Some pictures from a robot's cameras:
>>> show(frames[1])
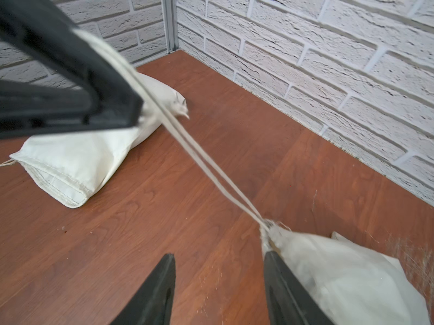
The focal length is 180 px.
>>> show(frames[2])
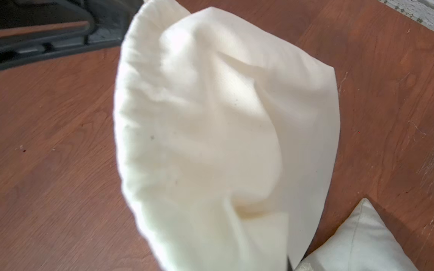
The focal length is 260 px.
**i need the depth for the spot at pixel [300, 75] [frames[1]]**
0.460m.

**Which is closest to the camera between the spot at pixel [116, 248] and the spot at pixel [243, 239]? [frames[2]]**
I'd say the spot at pixel [243, 239].

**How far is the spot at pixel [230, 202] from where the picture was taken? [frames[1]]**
It's roughly 0.362m from the lens.

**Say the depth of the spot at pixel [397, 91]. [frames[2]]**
I'd say 0.341m.

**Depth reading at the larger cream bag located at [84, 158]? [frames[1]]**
Somewhere near 0.339m.

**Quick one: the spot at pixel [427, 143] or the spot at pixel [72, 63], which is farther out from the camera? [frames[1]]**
The spot at pixel [427, 143] is farther.

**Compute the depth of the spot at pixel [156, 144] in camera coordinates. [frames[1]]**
It's about 0.425m away.

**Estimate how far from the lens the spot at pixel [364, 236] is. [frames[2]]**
0.262m or so.

